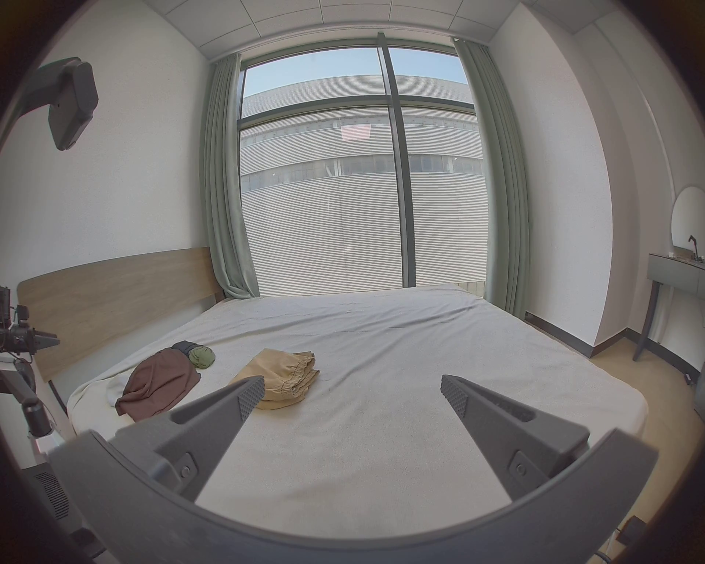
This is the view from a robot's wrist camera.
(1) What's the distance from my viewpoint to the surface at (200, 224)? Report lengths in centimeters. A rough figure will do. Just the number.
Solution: 131
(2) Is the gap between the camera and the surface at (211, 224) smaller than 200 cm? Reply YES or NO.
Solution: YES
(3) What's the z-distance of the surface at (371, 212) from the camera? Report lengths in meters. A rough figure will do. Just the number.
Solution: 1.51
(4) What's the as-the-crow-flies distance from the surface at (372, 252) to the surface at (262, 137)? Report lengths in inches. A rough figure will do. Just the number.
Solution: 57
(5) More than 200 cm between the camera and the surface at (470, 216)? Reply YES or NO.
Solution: NO
